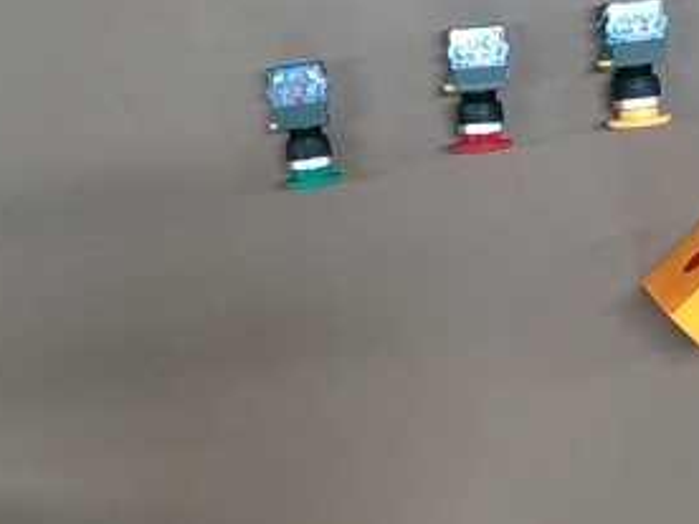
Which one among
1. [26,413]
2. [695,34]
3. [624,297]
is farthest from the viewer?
[26,413]

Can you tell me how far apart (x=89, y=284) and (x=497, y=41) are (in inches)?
12.49

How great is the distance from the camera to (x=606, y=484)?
2.285ft

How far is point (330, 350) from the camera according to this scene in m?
0.681

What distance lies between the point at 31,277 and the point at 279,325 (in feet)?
0.569

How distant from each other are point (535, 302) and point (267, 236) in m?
0.187

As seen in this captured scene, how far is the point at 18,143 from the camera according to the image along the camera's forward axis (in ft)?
2.144

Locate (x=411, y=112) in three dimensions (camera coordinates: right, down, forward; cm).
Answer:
(4.0, -9.6, 63.4)

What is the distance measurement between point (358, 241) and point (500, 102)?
130 millimetres

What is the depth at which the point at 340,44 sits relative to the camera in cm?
62.5

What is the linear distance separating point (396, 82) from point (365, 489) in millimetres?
291

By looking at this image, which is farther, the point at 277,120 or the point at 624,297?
the point at 624,297

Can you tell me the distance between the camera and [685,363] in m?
0.669

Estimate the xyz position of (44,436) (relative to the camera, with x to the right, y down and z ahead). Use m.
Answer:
(-0.220, 0.126, 0.708)

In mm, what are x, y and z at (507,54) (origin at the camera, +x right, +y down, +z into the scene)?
(96, -126, 598)

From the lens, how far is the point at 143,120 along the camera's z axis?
0.645 m

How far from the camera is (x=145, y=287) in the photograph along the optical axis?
0.675 meters

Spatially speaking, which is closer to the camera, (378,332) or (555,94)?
(555,94)

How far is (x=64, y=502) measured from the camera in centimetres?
72.1

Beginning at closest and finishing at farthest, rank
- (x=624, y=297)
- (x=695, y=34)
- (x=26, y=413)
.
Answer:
(x=695, y=34), (x=624, y=297), (x=26, y=413)

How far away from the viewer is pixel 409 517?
712 millimetres

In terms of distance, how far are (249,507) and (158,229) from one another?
0.708ft
